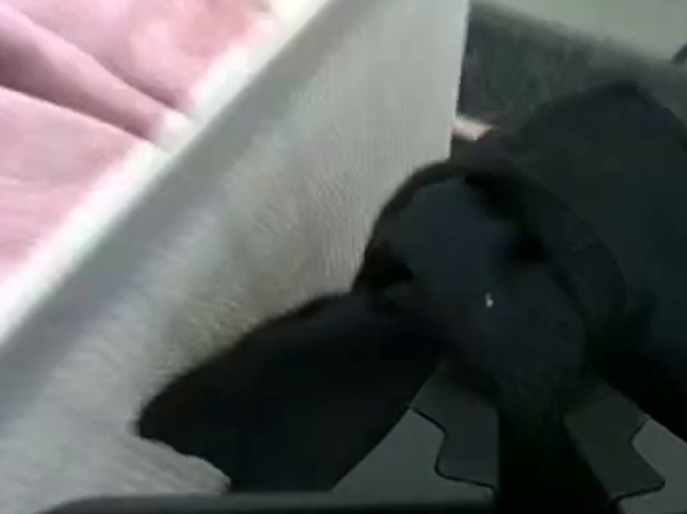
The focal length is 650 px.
Operator: please estimate depth for the black garment at column 527, row 265
[cm] A rough figure will do. Leave out the unit.
Robot: 9
Operator: please estimate depth for point column 279, row 387
[cm] A rough figure will do. Leave out the unit.
Robot: 13
Operator: please estimate depth for point column 205, row 173
[cm] A rough figure will do. Leave out the unit.
Robot: 13
Operator: please estimate depth for point column 183, row 331
[cm] A rough figure will do. Leave out the unit.
Robot: 14
Operator: please estimate depth for point column 609, row 309
[cm] A rough figure will do. Leave out the unit.
Robot: 9
Operator: please estimate depth for point column 553, row 239
[cm] A rough figure will do. Leave out the unit.
Robot: 9
Operator: How much distance separates the camera from point column 515, row 59? [cm] A rough figure will do. Leave out the unit.
Robot: 43
Operator: How much distance separates the camera from point column 553, row 467? [cm] A rough figure will do. Leave out the unit.
Robot: 8
